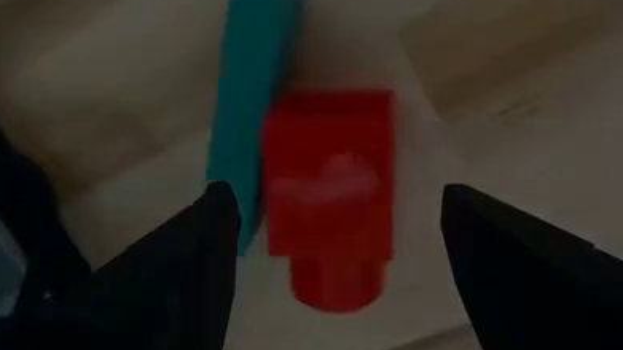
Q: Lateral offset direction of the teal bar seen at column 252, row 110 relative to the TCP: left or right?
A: left
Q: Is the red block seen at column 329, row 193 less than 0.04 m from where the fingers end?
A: yes
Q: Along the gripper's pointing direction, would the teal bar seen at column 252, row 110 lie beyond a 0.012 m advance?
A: yes
